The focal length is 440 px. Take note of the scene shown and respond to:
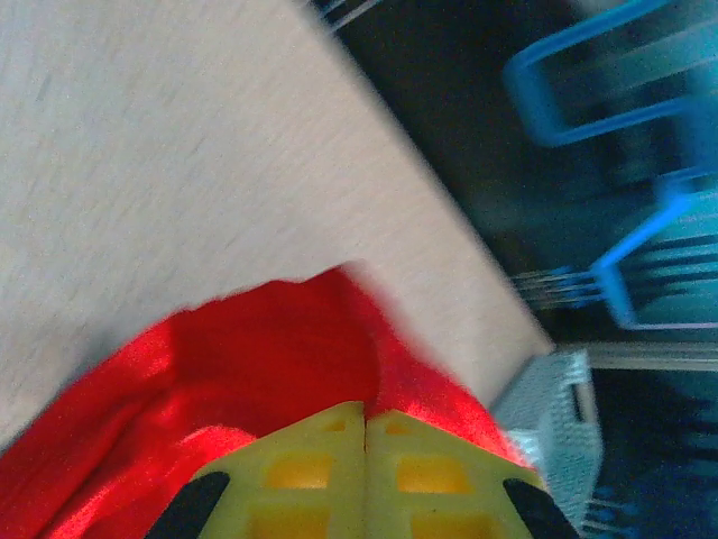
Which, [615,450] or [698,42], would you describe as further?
[615,450]

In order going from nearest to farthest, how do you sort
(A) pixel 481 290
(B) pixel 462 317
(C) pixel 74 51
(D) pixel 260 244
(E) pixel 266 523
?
(E) pixel 266 523 < (C) pixel 74 51 < (D) pixel 260 244 < (B) pixel 462 317 < (A) pixel 481 290

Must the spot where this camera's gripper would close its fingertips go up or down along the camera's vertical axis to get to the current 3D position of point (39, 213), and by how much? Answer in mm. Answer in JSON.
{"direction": "up", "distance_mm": 64}

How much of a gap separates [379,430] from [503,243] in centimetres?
65.5

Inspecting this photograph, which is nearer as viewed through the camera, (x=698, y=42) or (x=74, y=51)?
(x=74, y=51)

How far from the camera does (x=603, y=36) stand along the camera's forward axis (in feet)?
1.299

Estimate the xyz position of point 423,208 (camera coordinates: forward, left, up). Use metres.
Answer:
(0.558, -0.082, 0.077)

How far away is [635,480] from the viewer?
74.5cm

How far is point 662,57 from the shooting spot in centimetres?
39.8

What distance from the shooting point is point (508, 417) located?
603mm

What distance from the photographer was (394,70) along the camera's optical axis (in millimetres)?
480

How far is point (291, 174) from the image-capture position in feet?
1.264

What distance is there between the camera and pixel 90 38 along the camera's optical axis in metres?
0.266

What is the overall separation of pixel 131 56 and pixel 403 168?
32.2cm

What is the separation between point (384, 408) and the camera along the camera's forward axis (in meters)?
0.086

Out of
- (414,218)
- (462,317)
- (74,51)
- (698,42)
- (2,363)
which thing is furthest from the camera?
(462,317)

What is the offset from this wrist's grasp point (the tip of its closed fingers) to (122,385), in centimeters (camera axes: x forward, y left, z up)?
(15.6, 13.7, -3.3)

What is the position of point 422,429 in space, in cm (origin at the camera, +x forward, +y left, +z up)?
(7.8, -1.1, -2.9)

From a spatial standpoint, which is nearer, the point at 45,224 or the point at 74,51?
the point at 45,224

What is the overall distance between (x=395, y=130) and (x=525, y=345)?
47.6 centimetres

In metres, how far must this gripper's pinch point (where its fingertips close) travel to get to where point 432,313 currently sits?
0.462

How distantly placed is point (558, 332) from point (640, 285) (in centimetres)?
22.5

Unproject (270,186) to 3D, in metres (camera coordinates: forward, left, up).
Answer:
(0.366, 0.074, 0.069)

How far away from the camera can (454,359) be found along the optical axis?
0.578 m

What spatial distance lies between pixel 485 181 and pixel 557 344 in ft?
1.631

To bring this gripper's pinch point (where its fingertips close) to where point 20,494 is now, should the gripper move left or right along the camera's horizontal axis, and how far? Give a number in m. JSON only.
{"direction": "left", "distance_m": 0.166}

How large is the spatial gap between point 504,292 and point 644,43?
424mm
